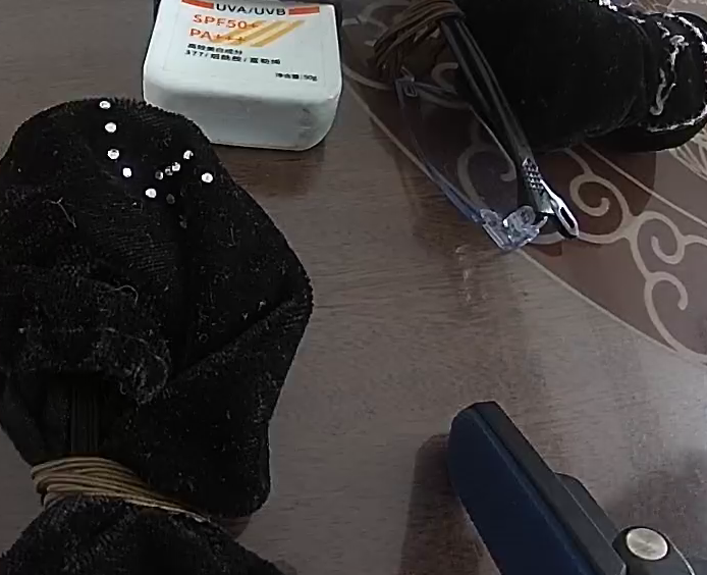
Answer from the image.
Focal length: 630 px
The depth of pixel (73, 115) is 0.09 m.
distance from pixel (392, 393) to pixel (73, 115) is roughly 0.08 m
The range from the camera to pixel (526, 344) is 0.14 m.
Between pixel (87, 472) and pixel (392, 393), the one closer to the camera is pixel (87, 472).
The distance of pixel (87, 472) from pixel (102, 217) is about 0.04 m.
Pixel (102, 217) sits 0.09 m from the camera.
